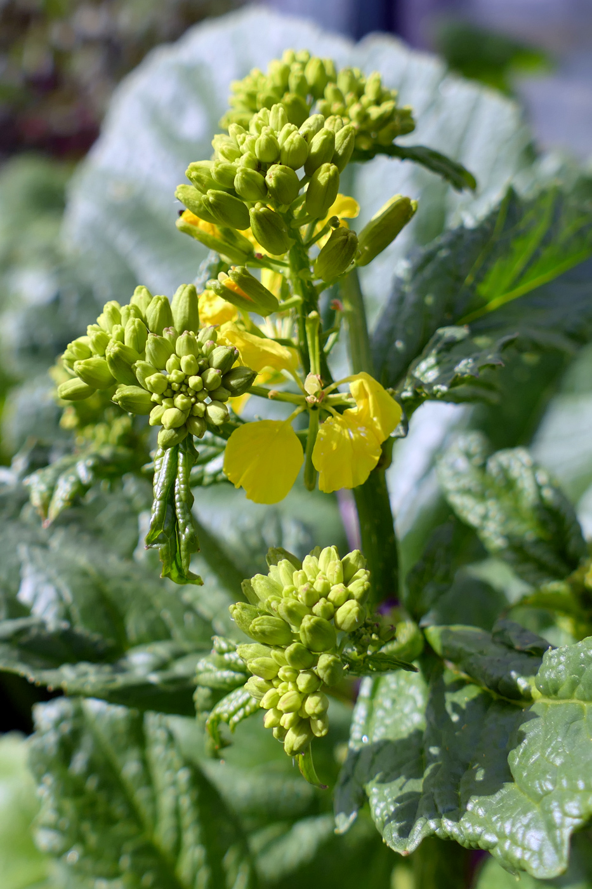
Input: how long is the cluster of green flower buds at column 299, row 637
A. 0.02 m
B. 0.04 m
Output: A.
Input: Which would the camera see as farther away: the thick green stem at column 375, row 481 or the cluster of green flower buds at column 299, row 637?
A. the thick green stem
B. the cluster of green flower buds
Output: A.
